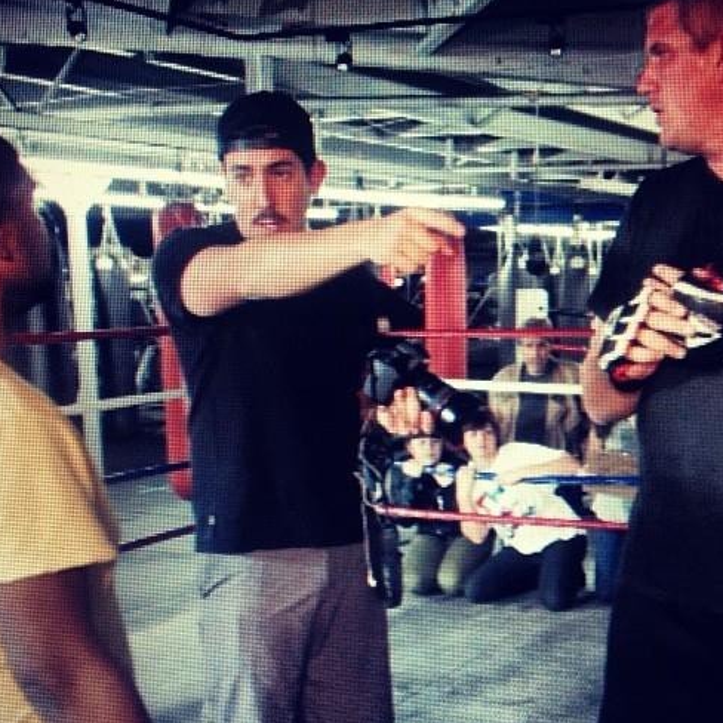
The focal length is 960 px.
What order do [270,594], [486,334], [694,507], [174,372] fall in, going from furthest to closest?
[174,372] → [486,334] → [270,594] → [694,507]

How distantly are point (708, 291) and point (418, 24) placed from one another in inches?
82.6

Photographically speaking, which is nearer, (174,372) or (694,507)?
(694,507)

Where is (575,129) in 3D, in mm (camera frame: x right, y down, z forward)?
(1501, -1623, 6779)

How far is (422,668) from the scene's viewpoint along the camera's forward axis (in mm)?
3134

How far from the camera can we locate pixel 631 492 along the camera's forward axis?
12.6 ft

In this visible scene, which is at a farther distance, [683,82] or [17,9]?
[17,9]

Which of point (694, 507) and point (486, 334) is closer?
point (694, 507)

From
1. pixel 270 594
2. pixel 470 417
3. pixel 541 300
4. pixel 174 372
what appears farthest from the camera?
pixel 541 300

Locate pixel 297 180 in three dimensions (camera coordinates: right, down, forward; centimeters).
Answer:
(-12, -33, 175)

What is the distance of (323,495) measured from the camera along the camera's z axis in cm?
171

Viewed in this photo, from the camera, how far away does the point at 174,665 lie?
10.8ft

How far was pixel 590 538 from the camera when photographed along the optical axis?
15.6 feet

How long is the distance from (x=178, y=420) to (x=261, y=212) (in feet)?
13.6

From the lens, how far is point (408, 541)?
15.6 ft

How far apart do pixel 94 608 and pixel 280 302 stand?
0.78 meters

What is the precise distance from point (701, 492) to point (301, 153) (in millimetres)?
905

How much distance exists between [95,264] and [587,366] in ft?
29.0

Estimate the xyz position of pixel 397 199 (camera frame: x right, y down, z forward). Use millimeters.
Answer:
(320, -1418, 8498)

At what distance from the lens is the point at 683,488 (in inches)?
55.1

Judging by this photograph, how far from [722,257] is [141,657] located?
2650 millimetres

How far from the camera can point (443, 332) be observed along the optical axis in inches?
112

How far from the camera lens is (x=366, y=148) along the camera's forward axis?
8.12 metres
